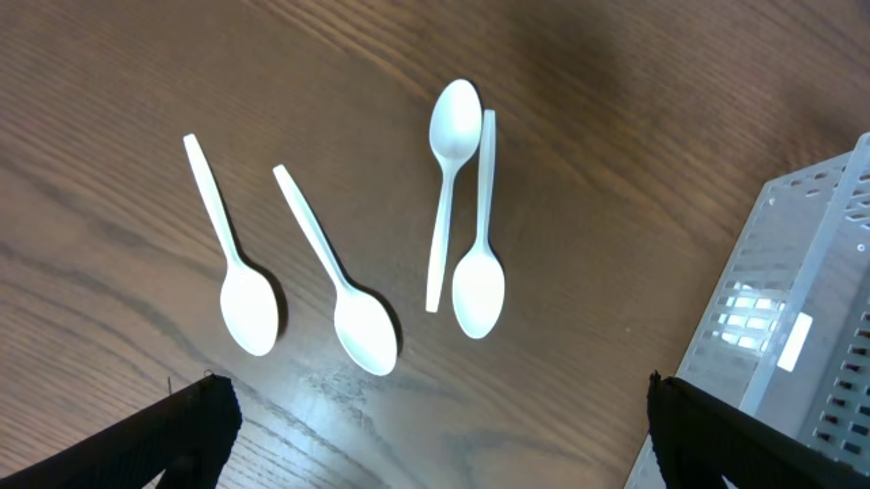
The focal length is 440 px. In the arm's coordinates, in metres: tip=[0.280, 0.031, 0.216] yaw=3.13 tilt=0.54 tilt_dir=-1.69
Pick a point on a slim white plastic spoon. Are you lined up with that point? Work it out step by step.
Slim white plastic spoon: at (479, 277)
Spot straight below the gripper: (415, 315)
Error right in the image ≈ 0.045 m
Error up in the image ≈ 0.029 m
Image right, in the arm's axes = (cos(yaw), sin(yaw)) = (cos(3.13), sin(3.13)) = (-1.000, 0.012)
Image up, in the arm's axes = (-sin(yaw), cos(yaw)) = (-0.012, -1.000)
Move = error right × image right + error up × image up = 0.045 × (-1.000, 0.012) + 0.029 × (-0.012, -1.000) = (-0.045, -0.028) m
Goal = tip + move = (0.280, 0.031) + (-0.045, -0.028) = (0.235, 0.003) m
Distance to move = √((-0.045)² + (-0.028)²) = 0.053 m
Lined up (within 0.02 m)? 0.053 ≥ 0.02, so no
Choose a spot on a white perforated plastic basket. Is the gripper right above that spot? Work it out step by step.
White perforated plastic basket: at (790, 389)
Spot straight below the gripper: (415, 315)
Error right in the image ≈ 0.284 m
Error up in the image ≈ -0.053 m
Image right, in the arm's axes = (cos(yaw), sin(yaw)) = (cos(3.13), sin(3.13)) = (-1.000, 0.012)
Image up, in the arm's axes = (-sin(yaw), cos(yaw)) = (-0.012, -1.000)
Move = error right × image right + error up × image up = 0.284 × (-1.000, 0.012) + (-0.053) × (-0.012, -1.000) = (-0.283, 0.056) m
Goal = tip + move = (0.280, 0.031) + (-0.283, 0.056) = (-0.003, 0.087) m
Distance to move = √((-0.283)² + 0.056²) = 0.288 m
Lined up (within 0.02 m)? 0.288 ≥ 0.02, so no
